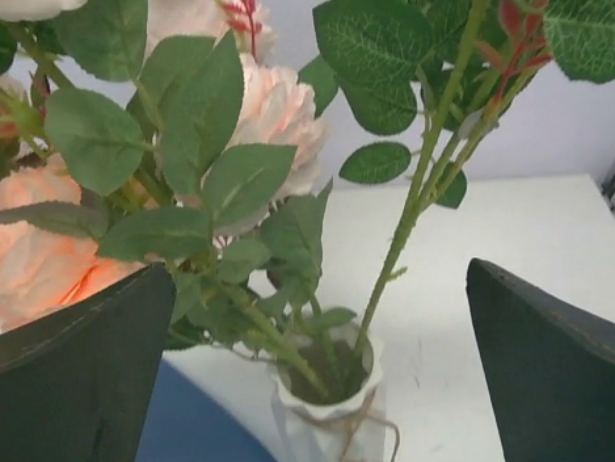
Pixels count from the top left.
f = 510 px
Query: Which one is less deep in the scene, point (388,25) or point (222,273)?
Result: point (388,25)
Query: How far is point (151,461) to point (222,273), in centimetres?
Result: 36.8
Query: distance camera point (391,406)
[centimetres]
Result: 52.3
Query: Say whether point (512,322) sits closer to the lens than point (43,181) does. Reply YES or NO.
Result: YES
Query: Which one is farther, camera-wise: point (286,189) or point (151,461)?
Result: point (151,461)
